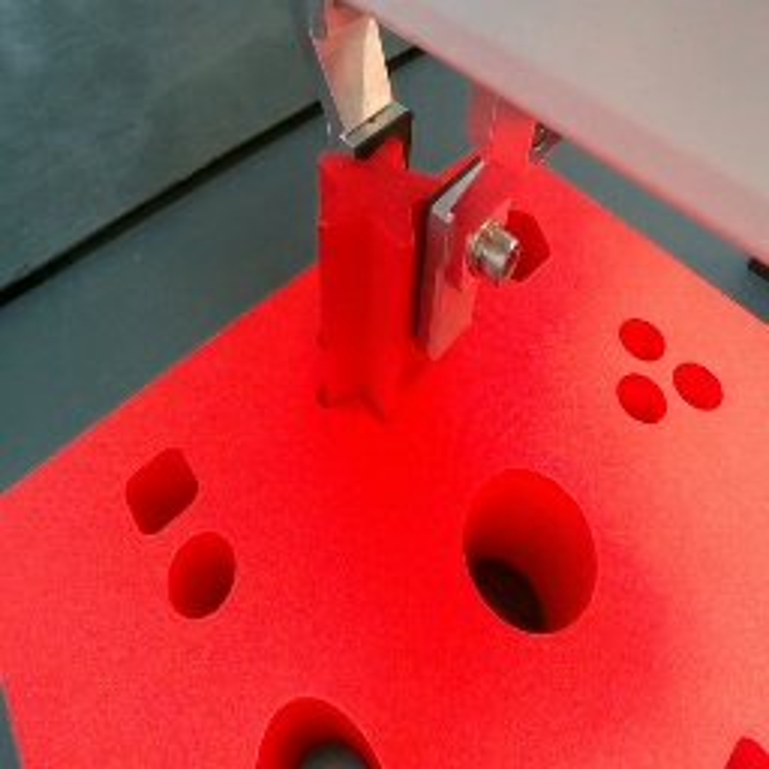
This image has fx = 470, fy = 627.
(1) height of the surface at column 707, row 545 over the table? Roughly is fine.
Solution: 5 cm
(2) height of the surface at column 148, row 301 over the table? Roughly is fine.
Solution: 0 cm
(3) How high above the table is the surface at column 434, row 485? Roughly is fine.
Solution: 5 cm
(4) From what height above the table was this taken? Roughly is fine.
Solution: 17 cm
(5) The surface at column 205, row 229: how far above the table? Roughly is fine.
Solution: 0 cm
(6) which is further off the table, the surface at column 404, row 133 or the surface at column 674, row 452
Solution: the surface at column 404, row 133
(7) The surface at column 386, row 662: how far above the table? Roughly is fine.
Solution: 5 cm
